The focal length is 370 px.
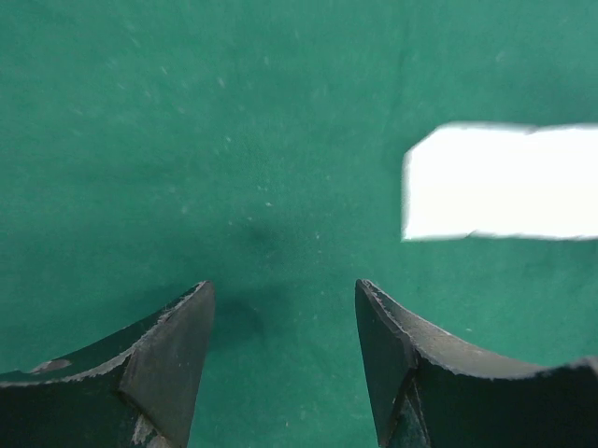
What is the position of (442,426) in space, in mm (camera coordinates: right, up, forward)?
(24, -35, 63)

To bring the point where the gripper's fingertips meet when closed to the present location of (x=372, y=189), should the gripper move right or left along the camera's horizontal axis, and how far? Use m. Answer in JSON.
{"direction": "right", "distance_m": 0.047}

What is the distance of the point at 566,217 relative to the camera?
28.0 cm

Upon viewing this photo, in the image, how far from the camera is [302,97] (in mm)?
194

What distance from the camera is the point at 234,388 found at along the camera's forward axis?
7.14 inches

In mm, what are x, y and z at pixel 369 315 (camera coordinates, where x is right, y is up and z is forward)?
(22, -30, 122)

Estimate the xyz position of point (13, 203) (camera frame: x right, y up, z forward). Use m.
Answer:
(-0.119, 0.010, 0.146)

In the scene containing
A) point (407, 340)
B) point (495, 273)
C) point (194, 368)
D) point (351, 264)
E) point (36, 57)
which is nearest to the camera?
point (407, 340)

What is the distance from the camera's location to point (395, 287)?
0.218 meters

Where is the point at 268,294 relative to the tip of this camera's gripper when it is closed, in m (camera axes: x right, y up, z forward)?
(-0.011, -0.010, 0.040)

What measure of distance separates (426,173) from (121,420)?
0.205 metres

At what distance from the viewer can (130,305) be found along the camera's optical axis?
163mm

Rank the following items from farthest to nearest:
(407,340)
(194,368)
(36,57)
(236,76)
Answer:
1. (236,76)
2. (36,57)
3. (194,368)
4. (407,340)

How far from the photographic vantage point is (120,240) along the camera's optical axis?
16.1 cm

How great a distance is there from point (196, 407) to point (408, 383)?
0.429 feet

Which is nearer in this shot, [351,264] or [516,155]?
[351,264]

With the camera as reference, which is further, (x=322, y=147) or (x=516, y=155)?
(x=516, y=155)

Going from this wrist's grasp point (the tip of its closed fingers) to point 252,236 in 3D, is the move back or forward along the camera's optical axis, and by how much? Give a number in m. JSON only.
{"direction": "forward", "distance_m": 0.036}

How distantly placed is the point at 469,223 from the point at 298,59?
0.493 feet

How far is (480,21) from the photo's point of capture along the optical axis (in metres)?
0.244

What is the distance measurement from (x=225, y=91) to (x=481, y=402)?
17.0 cm

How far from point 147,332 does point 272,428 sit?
0.416 ft

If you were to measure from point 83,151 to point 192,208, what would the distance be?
5.1 cm

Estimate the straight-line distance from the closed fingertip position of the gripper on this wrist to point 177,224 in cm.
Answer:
6.2

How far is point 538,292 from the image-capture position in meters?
0.267

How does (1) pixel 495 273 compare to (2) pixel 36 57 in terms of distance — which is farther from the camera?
(1) pixel 495 273

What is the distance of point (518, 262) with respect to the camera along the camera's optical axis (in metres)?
0.259
